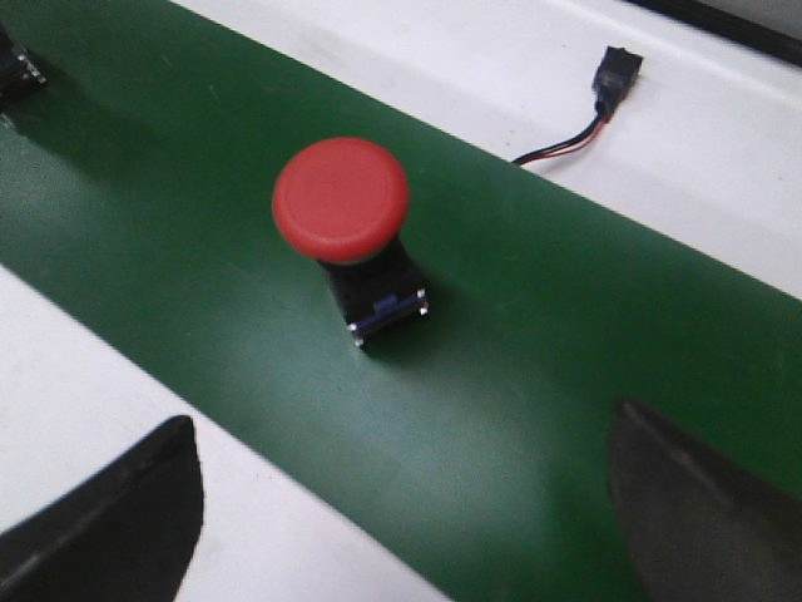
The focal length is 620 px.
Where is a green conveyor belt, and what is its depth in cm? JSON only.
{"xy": [455, 435], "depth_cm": 21.0}
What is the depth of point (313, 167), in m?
0.17
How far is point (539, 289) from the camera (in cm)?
22.8
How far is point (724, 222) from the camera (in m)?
0.31
